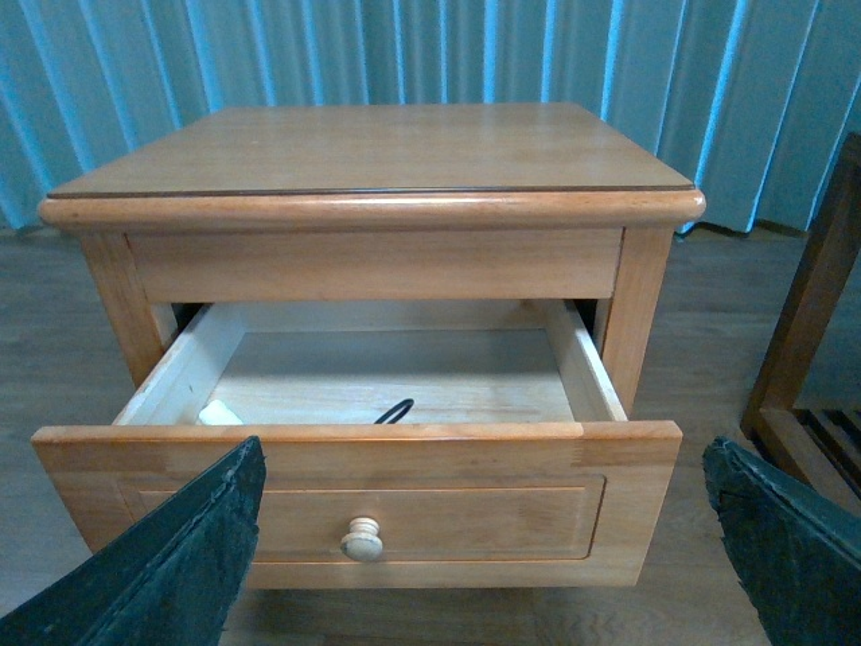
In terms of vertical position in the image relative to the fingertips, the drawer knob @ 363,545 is further down.
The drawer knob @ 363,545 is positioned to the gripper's left.
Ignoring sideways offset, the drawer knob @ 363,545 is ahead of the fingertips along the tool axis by 13.9 cm.
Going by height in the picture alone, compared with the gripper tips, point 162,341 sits higher.
